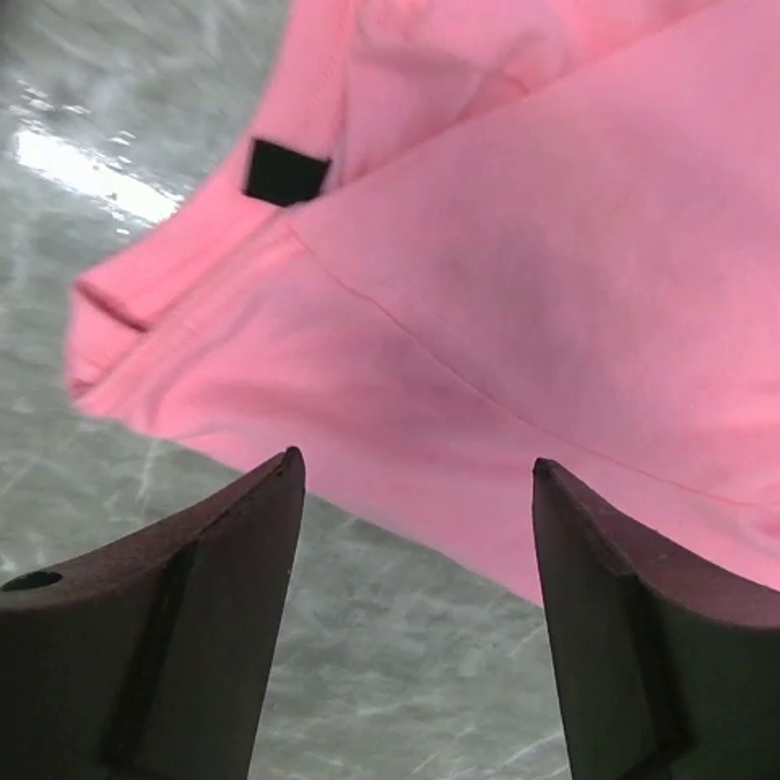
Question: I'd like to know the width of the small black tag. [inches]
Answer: 0.8

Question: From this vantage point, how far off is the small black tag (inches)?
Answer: 7.0

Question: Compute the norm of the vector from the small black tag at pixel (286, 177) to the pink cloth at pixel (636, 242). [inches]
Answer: 4.2

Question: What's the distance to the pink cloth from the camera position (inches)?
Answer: 7.9

